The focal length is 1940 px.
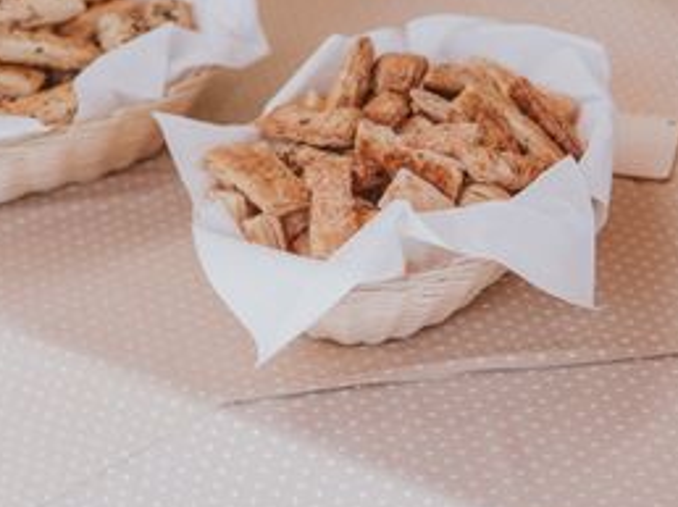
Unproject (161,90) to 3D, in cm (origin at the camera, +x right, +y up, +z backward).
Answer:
(-12, 11, -128)

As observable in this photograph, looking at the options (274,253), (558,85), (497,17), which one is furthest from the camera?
(497,17)

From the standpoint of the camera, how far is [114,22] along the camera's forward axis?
133 centimetres

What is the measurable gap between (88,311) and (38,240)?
9 cm

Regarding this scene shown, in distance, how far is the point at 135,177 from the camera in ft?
4.38

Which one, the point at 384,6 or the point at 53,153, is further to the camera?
the point at 384,6

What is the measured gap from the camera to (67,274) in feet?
4.05

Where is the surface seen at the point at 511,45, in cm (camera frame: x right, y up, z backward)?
(11, 14, -130)

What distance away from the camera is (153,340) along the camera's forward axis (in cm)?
118

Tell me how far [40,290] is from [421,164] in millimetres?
256

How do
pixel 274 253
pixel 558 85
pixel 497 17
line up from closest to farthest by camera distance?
pixel 274 253, pixel 558 85, pixel 497 17

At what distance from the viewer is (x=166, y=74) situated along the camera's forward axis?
4.22ft

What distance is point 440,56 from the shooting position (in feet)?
4.33

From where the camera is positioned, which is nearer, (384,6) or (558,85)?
(558,85)

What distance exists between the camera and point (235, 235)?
112 cm

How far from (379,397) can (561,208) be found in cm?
15

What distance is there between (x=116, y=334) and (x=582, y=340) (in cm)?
28

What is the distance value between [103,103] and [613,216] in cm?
35

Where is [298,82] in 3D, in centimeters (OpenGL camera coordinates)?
(-3, 11, -127)

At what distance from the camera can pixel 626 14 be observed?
1.56 meters

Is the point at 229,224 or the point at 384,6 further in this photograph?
the point at 384,6

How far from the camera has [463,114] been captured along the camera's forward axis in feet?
3.96

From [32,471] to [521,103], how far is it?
382 millimetres
